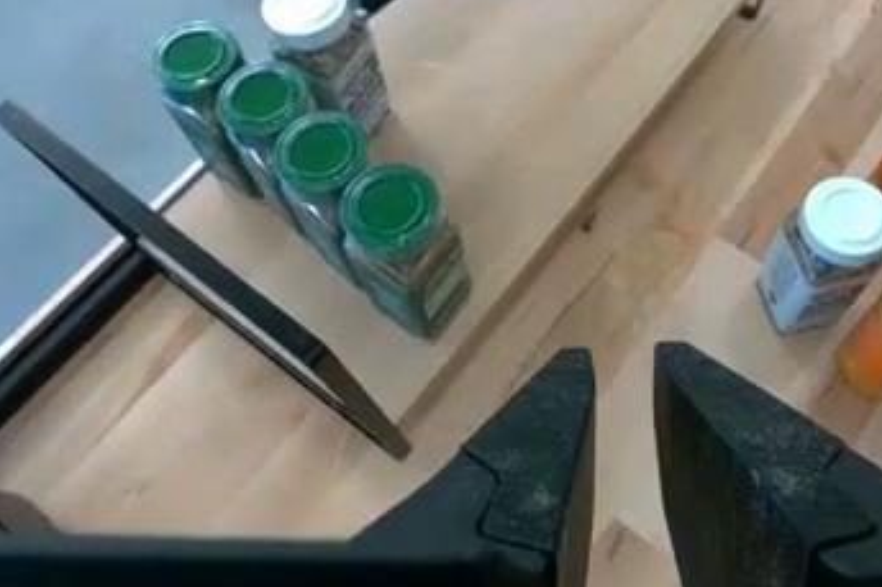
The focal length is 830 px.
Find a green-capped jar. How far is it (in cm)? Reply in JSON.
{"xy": [403, 247], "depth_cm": 36.1}
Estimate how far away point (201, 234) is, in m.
0.49
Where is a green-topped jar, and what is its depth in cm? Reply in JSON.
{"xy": [198, 57], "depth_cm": 41.2}
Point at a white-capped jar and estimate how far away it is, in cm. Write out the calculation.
Position in the image: (829, 244)
Opposite edges: (786, 224), (862, 289)
Apparent span = sqrt((862 - 786)**2 + (289 - 224)**2) = 100 px
Physical span ~ 5.2 cm
Depth = focal length * physical span / apparent span = 830 * 5.2 / 100 = 43.2 cm
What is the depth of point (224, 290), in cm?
32.2
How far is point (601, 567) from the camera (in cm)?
43.7
